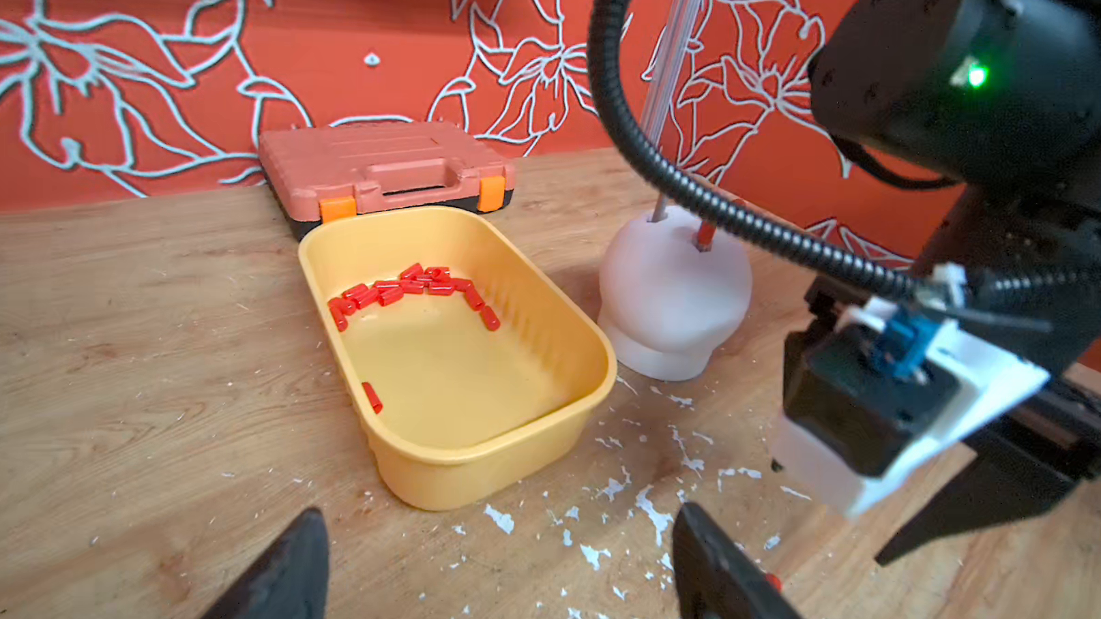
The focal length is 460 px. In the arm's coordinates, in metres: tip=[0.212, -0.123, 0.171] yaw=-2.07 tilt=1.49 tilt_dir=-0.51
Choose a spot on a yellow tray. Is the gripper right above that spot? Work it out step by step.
Yellow tray: pixel (490, 398)
Where the gripper would land: below the picture
Error right in the picture ≈ 0.015 m
Error up in the picture ≈ 0.187 m
Picture right, in the arm's axes = (cos(yaw), sin(yaw)) = (cos(-2.07), sin(-2.07)) = (-0.479, -0.878)
Picture up, in the arm's axes = (-sin(yaw), cos(yaw)) = (0.878, -0.479)
Move = error right × picture right + error up × picture up = 0.015 × (-0.479, -0.878) + 0.187 × (0.878, -0.479) = (0.157, -0.103) m
Goal = tip + move = (0.212, -0.123) + (0.157, -0.103) = (0.369, -0.226) m
Distance to move = √(0.157² + (-0.103)²) = 0.188 m
Lined up (within 0.02 m)? 0.188 ≥ 0.02, so no
